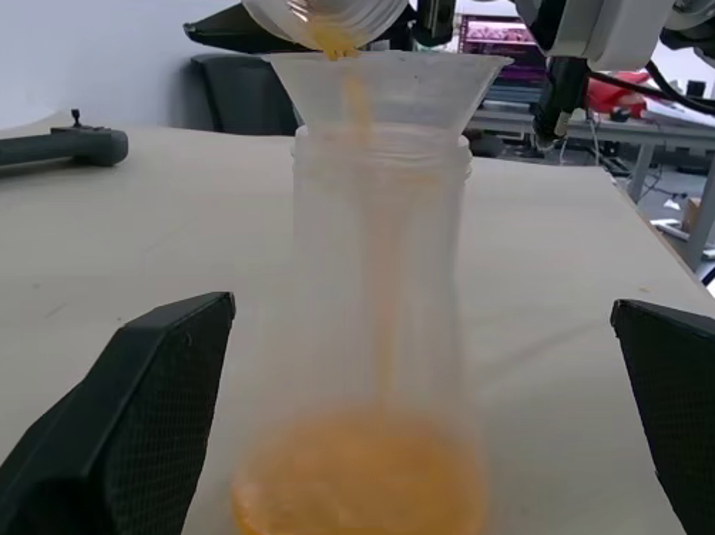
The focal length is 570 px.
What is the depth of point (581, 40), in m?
0.147
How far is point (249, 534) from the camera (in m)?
0.184
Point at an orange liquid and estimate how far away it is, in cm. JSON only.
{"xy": [361, 501], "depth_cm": 19.9}
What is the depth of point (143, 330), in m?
0.075
